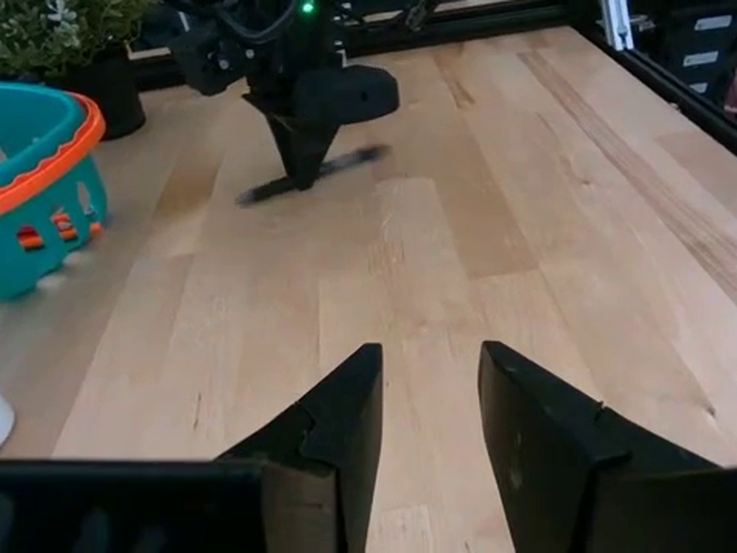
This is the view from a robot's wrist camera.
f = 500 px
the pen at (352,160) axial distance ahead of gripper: 358 mm.
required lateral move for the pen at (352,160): Left.
